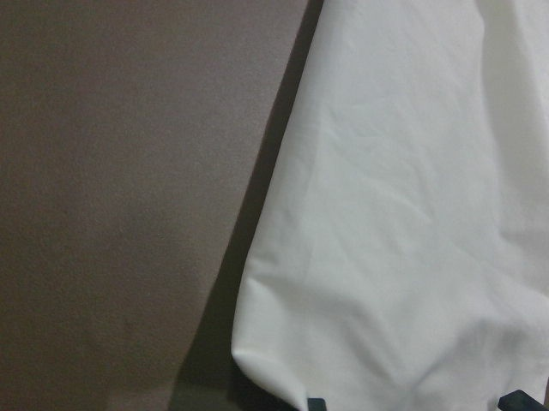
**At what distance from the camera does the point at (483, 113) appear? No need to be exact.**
Somewhere near 31 centimeters.

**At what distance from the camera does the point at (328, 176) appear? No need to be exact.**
Somewhere near 19 centimeters.

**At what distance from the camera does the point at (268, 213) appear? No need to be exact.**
Somewhere near 18 centimeters.

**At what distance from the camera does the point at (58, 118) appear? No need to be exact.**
Somewhere near 14 centimeters.

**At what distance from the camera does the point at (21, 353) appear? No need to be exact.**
Somewhere near 13 centimeters.

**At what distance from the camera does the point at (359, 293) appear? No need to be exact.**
Somewhere near 19 centimeters.

